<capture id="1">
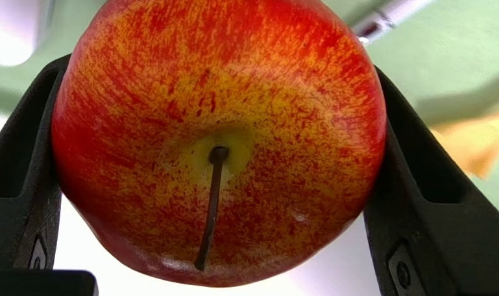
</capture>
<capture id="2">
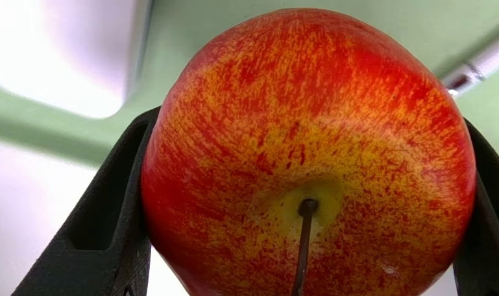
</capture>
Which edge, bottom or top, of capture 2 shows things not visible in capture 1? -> Top.
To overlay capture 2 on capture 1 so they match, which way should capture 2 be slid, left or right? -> Left.
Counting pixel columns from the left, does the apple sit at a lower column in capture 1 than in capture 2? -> Yes.
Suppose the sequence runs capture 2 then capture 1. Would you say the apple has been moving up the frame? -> Yes.
